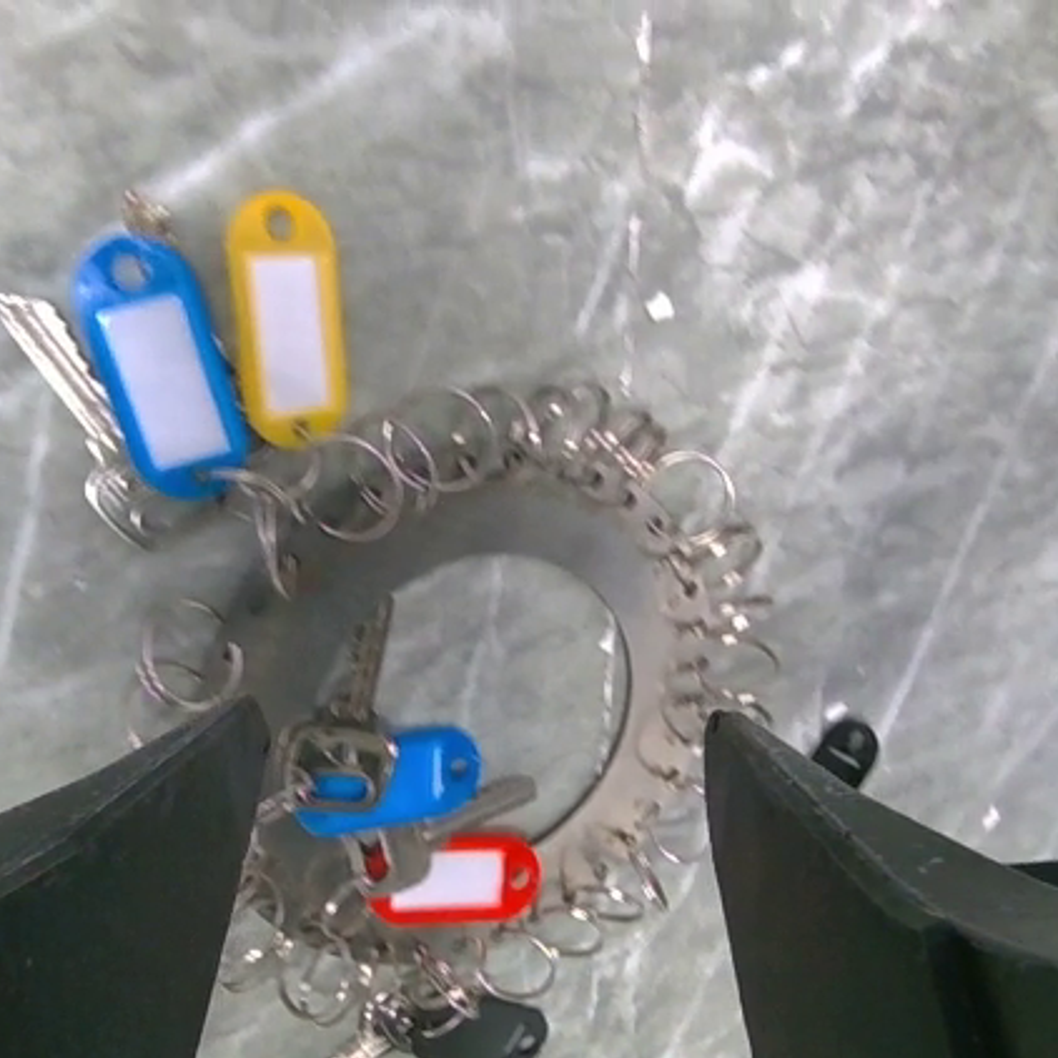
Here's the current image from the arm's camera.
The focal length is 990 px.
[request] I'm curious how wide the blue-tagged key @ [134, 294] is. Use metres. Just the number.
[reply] 0.022
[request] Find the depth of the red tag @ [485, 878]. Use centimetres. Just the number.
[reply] 25.6
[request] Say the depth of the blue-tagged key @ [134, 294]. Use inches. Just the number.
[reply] 7.0
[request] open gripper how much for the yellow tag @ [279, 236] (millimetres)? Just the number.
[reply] 20
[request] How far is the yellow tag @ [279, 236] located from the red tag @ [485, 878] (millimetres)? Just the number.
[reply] 162
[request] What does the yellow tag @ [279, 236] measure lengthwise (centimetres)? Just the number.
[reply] 4.8
